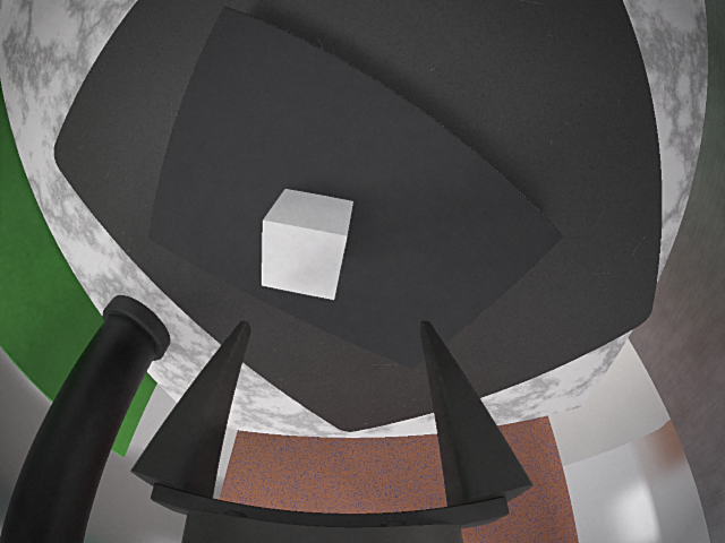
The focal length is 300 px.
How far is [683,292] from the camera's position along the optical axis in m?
0.30

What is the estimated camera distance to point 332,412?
361 mm

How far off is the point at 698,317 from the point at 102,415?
29.84 inches

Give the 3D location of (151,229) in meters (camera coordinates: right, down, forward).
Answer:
(-0.146, -0.029, 0.173)

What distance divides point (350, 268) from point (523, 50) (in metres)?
0.17

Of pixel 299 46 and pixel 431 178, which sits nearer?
pixel 299 46

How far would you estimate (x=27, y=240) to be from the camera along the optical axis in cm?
26.2

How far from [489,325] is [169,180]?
0.894ft

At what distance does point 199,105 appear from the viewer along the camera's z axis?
127 millimetres

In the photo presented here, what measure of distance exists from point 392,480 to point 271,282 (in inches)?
20.03

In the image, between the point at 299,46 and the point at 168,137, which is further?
the point at 168,137

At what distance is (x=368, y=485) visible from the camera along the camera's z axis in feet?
1.53

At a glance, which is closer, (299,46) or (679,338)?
(299,46)

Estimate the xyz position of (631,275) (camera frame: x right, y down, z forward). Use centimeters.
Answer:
(25.9, 0.4, 21.3)

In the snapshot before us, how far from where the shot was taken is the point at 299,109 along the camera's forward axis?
0.13 metres

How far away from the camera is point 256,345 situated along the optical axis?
0.936ft

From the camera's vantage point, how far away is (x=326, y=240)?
0.13m
